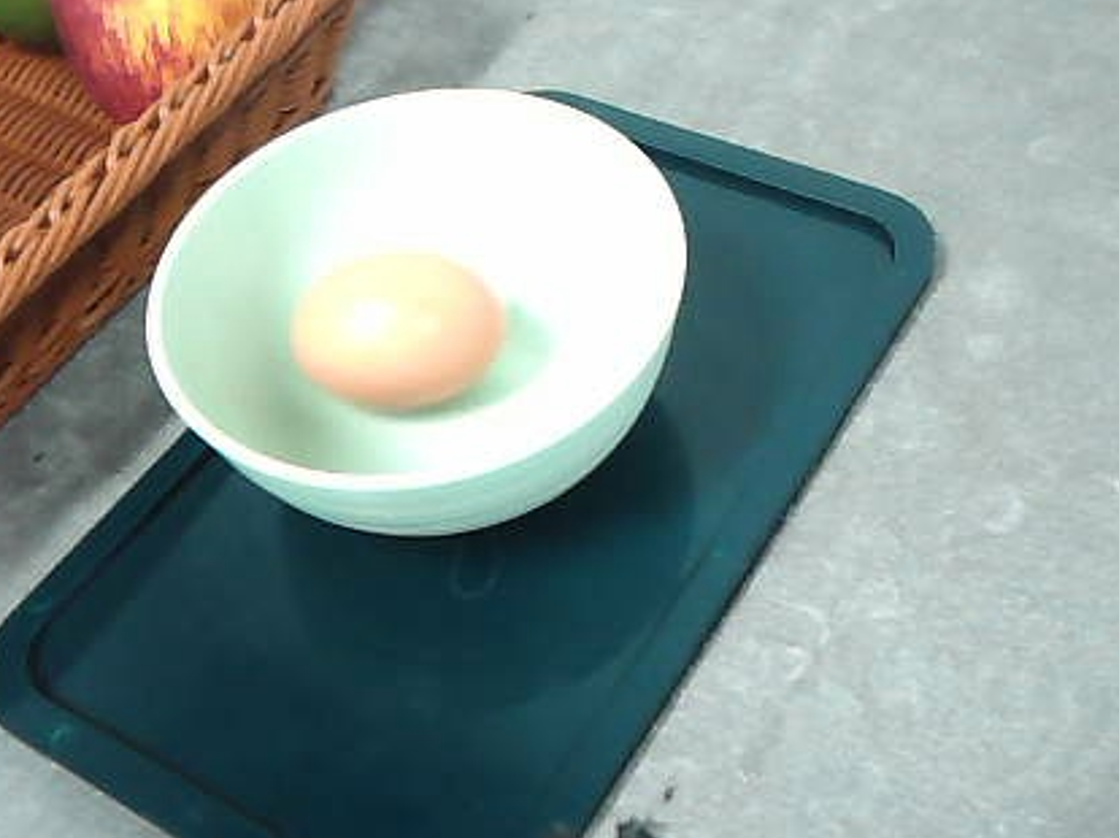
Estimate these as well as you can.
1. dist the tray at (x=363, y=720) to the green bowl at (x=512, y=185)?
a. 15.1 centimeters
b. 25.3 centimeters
a. 15.1 centimeters
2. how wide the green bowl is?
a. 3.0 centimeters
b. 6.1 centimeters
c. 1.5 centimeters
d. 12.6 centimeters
d. 12.6 centimeters
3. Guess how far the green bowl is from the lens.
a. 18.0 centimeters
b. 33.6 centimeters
b. 33.6 centimeters
